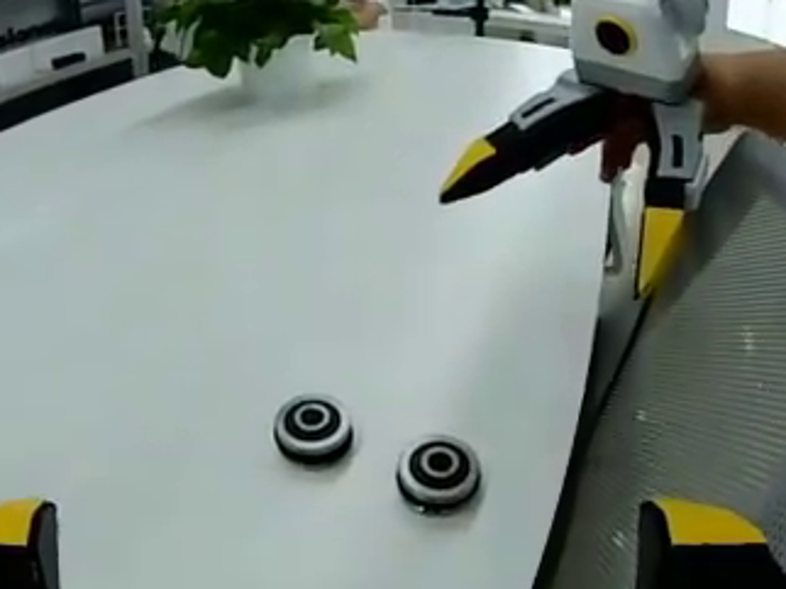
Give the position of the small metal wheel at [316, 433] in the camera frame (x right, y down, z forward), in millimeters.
(-30, 87, 270)
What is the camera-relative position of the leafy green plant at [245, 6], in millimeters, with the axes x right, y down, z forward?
(-219, -462, 795)
